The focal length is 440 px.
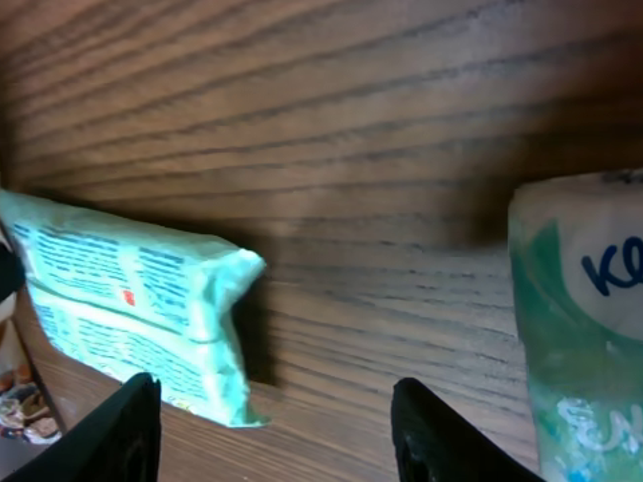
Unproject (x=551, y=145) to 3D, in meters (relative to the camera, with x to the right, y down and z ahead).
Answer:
(0.048, -0.020, 0.095)

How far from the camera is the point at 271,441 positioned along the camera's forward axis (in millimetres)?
185

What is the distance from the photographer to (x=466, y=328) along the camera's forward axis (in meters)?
0.122

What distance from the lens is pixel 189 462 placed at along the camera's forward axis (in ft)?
0.740

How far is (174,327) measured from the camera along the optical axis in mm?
138

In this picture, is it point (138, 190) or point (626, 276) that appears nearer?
point (626, 276)

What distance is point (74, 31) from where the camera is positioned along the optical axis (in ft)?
0.436

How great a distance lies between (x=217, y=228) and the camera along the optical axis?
0.144 m

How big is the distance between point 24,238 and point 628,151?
191mm

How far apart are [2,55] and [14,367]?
187 millimetres

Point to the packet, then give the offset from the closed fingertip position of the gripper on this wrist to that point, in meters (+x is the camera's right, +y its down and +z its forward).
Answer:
(126, 308), offset (-0.061, -0.011, 0.053)

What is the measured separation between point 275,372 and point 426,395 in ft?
0.304

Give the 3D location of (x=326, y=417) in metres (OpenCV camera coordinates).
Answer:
(0.001, 0.066, 0.163)

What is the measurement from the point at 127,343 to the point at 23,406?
0.539 ft

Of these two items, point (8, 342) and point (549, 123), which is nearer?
point (549, 123)

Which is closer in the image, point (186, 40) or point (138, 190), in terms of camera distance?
point (186, 40)

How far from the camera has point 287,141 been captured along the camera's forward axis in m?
0.120

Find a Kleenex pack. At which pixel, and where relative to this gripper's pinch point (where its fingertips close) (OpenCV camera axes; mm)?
[622,308], offset (58, -23, -18)

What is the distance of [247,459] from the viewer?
20.0 centimetres
